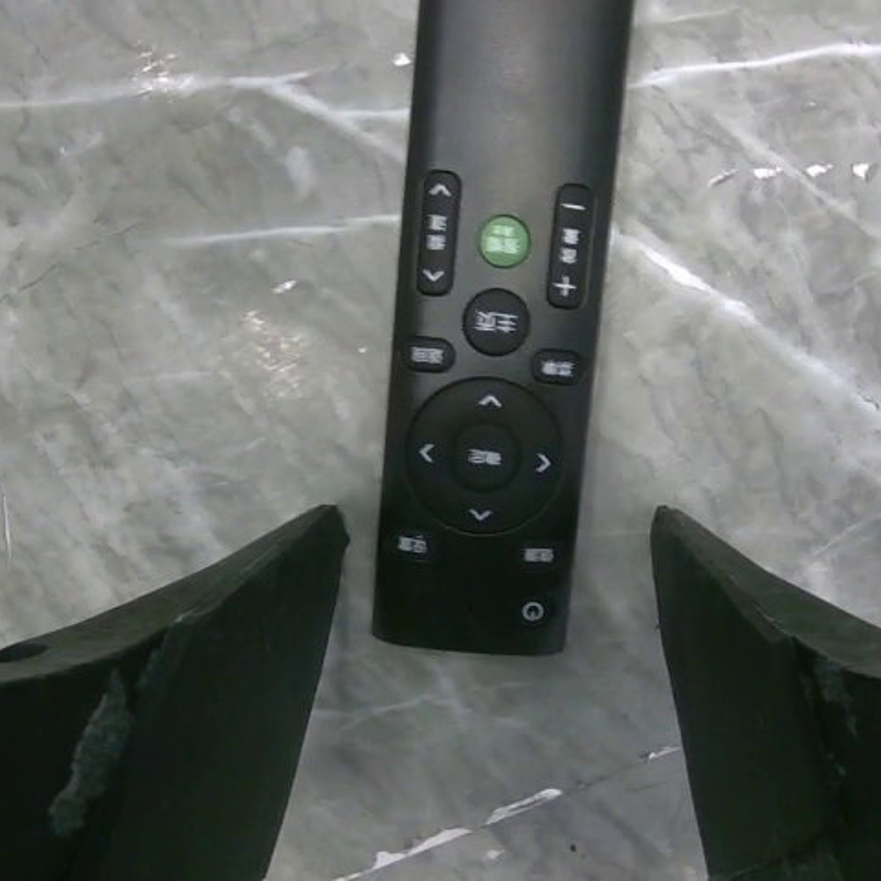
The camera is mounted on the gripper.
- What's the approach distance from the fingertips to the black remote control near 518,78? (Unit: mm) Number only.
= 52
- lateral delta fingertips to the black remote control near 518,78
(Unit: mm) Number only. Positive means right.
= +5
